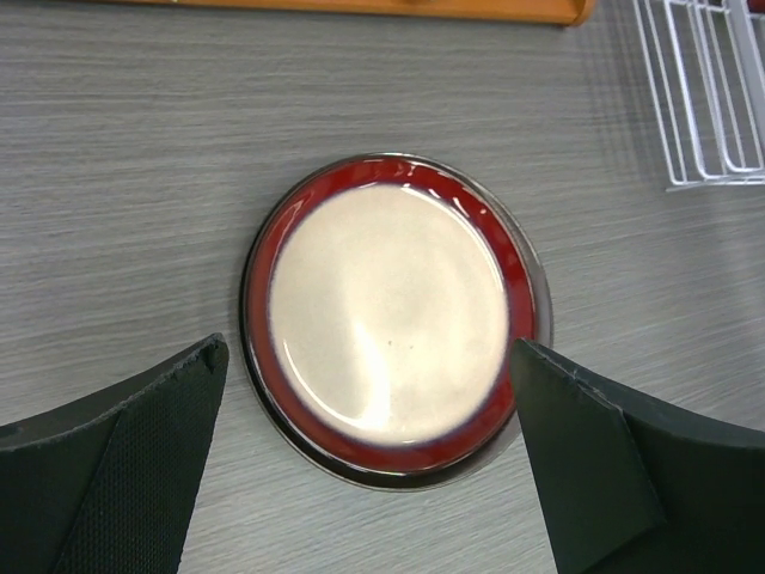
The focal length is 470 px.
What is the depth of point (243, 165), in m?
0.318
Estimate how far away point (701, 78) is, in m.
0.494
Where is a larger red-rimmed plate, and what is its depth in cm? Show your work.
Pixel: (395, 284)
Opposite edges: (321, 465), (458, 172)
Size in the image = sqrt((458 - 321)^2 + (465 - 172)^2) = 323 px
True size: about 21.0 cm
Distance from the camera = focal length * true size / size in the image = 470 * 21.0 / 323 = 30.6 cm
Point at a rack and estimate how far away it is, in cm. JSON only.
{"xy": [699, 42], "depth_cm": 49.9}
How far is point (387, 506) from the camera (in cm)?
31.3
